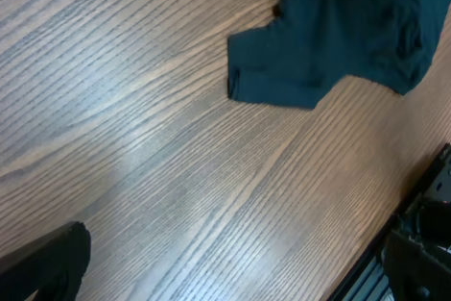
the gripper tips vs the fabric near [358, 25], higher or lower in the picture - lower
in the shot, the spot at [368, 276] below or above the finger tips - below
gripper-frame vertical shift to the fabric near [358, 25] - up: 0.8 cm
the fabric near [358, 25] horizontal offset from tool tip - right: 17.3 cm
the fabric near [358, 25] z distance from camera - 45.0 cm
